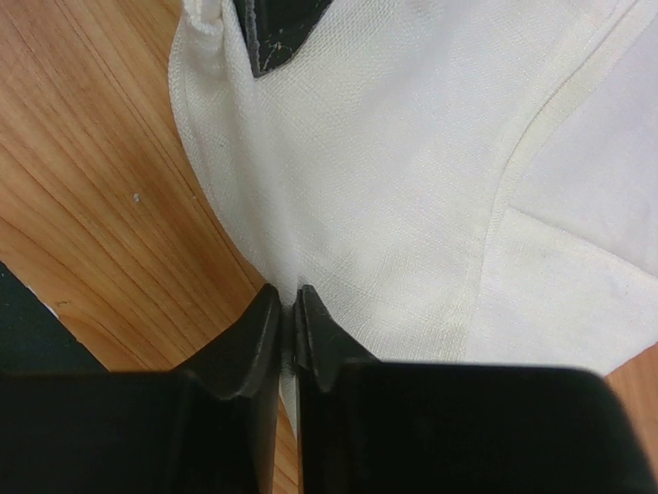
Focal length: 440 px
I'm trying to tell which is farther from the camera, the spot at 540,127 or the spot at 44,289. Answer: Looking at the spot at 540,127 and the spot at 44,289, the one further back is the spot at 540,127.
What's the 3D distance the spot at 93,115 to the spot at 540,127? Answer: The real-world distance between the spot at 93,115 and the spot at 540,127 is approximately 17.0cm.
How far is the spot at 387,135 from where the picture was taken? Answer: By my estimate, the spot at 387,135 is 15.6cm from the camera.
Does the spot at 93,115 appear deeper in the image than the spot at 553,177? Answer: No
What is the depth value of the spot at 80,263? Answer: The depth at the spot at 80,263 is 12.0cm.
